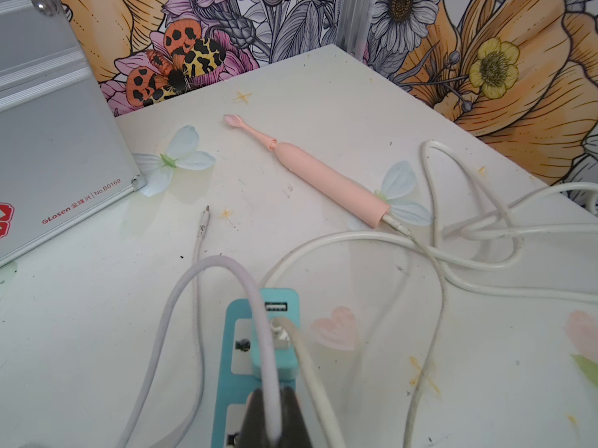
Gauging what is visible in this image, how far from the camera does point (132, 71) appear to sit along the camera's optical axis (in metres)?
0.366

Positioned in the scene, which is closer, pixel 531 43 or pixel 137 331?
pixel 137 331

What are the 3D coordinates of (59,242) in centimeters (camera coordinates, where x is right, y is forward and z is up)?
(-22.8, 24.6, -1.7)

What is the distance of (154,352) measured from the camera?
0.643 feet

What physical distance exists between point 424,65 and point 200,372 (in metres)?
0.504

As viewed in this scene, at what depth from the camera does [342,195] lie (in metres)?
0.287

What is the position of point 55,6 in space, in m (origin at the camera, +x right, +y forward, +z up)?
(-0.158, 0.175, 0.131)

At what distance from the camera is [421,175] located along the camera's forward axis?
334mm

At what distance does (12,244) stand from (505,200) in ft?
1.570

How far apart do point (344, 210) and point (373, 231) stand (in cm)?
3.6

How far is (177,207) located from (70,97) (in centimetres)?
11.8

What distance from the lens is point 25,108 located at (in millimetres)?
186

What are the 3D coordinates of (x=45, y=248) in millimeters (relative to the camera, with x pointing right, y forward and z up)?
(-238, 241, -22)

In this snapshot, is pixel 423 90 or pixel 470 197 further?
pixel 423 90

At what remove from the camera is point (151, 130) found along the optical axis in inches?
13.61

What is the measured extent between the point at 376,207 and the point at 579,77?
0.877 feet

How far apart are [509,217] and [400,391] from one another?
0.612 feet

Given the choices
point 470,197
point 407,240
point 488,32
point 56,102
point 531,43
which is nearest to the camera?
point 56,102

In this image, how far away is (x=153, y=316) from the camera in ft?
0.709

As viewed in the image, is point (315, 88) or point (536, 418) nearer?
point (536, 418)

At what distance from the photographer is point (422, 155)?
350 mm

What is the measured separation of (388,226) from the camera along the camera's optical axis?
29.2cm

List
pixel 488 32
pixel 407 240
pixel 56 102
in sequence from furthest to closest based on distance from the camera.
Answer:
pixel 488 32 > pixel 407 240 > pixel 56 102
